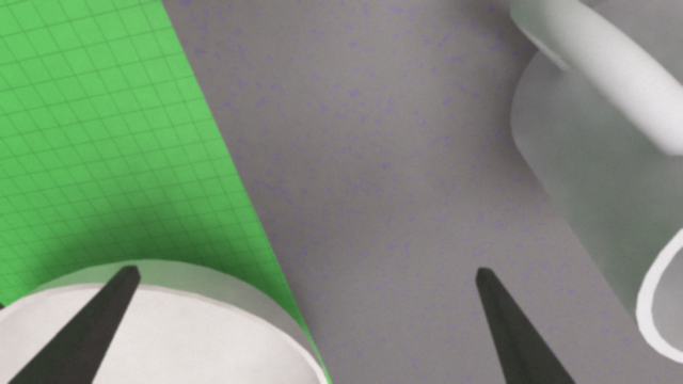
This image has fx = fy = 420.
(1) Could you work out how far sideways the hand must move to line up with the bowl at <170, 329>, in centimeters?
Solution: 8.5 centimeters to the left
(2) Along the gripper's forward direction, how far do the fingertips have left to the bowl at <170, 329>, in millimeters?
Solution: roughly 60 millimeters
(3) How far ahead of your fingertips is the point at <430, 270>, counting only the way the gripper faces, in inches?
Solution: roughly 2.5 inches
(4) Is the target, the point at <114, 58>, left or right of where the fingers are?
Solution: left
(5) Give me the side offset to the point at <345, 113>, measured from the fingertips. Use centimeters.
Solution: 1.1 centimeters to the right
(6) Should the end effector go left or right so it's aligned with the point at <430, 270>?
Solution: right
